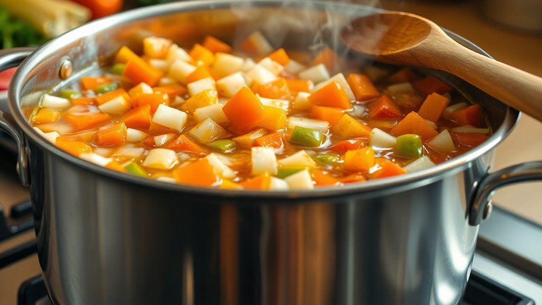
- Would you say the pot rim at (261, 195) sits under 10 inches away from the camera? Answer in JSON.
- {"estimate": false}
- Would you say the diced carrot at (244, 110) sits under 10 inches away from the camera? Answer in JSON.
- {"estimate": false}
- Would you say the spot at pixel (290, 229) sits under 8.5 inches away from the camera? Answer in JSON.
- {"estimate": false}
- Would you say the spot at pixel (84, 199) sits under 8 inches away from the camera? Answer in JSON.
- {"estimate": false}
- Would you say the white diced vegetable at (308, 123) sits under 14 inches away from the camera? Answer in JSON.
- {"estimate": false}
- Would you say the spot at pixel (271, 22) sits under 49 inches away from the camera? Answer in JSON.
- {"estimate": true}
